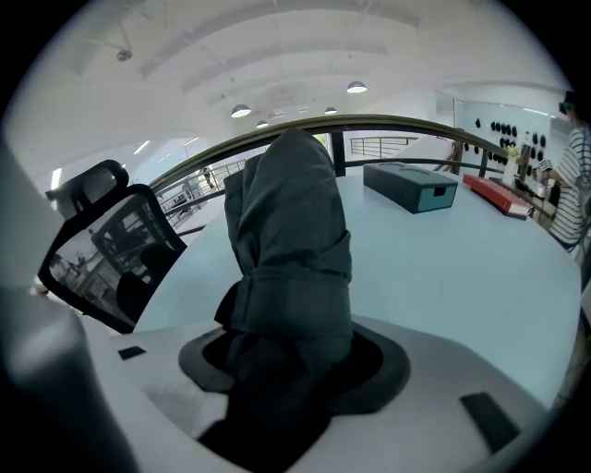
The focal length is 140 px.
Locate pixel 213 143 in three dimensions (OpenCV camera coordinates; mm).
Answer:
(-2827, -3341, 3831)

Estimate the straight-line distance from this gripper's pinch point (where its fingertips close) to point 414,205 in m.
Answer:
0.32

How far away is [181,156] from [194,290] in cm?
599.6

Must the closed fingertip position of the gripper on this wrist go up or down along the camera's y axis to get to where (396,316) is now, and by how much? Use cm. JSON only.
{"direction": "down", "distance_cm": 2.7}

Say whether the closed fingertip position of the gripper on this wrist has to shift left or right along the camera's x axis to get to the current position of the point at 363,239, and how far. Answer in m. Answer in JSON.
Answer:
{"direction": "right", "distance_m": 0.121}

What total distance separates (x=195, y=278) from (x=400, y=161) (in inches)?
39.17

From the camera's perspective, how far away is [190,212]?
3.05 metres

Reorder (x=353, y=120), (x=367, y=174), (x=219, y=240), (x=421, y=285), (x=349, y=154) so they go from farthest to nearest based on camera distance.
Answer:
(x=349, y=154)
(x=353, y=120)
(x=367, y=174)
(x=219, y=240)
(x=421, y=285)

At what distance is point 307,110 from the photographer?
13.724 ft

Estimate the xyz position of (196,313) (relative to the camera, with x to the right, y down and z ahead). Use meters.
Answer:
(-0.146, 0.107, 0.166)

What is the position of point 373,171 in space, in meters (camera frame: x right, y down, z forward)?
(0.223, -0.200, 0.348)

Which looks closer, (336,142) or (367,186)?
(367,186)

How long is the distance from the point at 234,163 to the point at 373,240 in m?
5.86

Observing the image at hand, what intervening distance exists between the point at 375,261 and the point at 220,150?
0.74 m

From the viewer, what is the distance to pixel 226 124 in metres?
3.99

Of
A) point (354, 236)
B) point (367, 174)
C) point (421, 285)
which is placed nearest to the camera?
point (421, 285)

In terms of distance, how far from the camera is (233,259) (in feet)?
0.83

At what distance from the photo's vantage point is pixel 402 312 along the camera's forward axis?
0.12 meters

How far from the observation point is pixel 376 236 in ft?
0.73

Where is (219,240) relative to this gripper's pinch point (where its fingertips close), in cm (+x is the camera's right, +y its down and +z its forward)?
(-18.4, -5.3, 21.7)

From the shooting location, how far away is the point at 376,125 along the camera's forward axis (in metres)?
0.49

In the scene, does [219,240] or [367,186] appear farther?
[367,186]

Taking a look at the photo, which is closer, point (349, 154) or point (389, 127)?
point (389, 127)

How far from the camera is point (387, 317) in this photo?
12.1cm

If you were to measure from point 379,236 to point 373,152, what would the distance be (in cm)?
579.5

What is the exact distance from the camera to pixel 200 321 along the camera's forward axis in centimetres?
15.6

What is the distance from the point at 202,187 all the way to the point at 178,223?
112.3 cm
